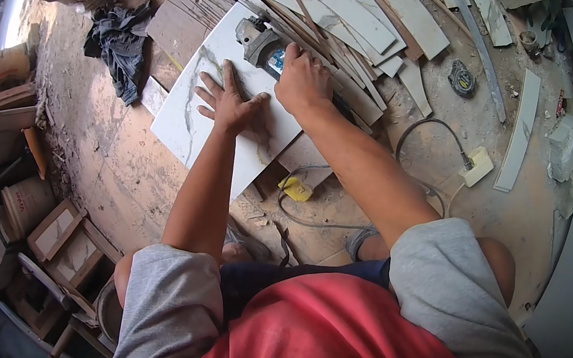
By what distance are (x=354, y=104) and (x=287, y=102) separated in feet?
0.61

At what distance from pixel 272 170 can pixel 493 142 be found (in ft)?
2.20

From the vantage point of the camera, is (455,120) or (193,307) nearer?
(193,307)

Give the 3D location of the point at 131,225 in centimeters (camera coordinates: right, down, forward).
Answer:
(-66.5, 20.7, 81.5)

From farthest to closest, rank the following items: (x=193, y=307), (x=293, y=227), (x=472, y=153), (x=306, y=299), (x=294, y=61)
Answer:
(x=293, y=227)
(x=472, y=153)
(x=294, y=61)
(x=306, y=299)
(x=193, y=307)

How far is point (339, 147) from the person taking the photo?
0.31 metres

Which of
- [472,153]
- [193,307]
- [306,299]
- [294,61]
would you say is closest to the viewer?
[193,307]

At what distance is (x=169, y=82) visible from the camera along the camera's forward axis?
55.3cm

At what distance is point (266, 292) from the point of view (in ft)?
1.07

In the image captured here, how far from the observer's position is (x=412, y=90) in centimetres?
44.8

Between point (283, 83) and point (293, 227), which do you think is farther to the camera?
point (293, 227)

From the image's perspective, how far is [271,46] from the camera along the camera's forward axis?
1.141 ft

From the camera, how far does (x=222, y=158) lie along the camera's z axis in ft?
1.20

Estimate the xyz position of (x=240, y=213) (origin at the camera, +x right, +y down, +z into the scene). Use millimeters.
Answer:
(-139, 105, 692)

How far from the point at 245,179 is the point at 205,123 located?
0.17m

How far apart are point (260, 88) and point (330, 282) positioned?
0.38 metres

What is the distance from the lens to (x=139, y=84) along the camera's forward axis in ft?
1.81

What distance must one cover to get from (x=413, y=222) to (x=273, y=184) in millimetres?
429

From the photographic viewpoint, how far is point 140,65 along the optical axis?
0.51 m

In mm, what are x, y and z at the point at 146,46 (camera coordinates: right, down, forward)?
(-410, -369, 495)

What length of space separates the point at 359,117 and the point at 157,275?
1.495 feet

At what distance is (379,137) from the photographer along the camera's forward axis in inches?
21.08
